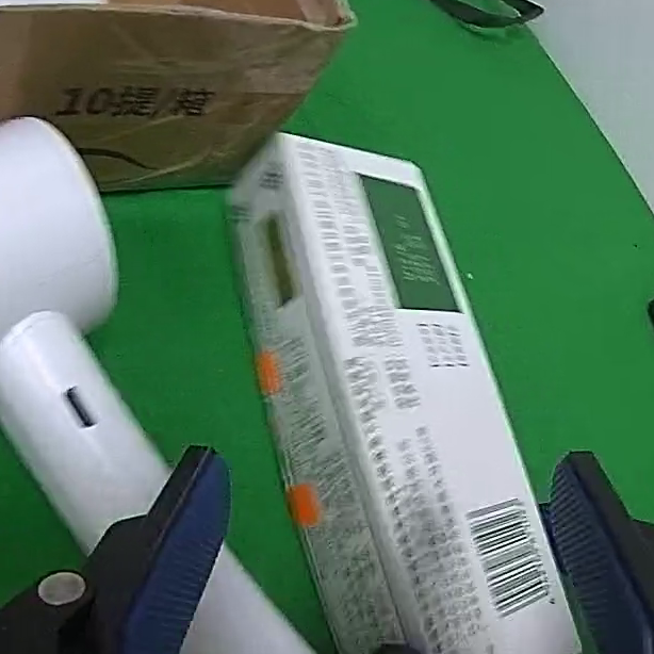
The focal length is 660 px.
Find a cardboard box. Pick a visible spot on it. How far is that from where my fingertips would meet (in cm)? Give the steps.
Where the fingertips would meet: at (393, 455), depth ≈ 13.1 cm
Cardboard box: at (406, 481), depth ≈ 16.1 cm
Forward = object depth − fingertip depth = 16.1 − 13.1 = 3.0 cm
Right of the fingertips ≈ 0.3 cm
Down from the fingertips ≈ 1.5 cm
Distance = √(forward² + right² + down²) = √(3.0² + 0.3² + 1.5²) = 3.4 cm
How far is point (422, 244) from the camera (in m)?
0.209
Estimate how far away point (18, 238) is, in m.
0.112
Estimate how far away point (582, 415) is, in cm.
28.9
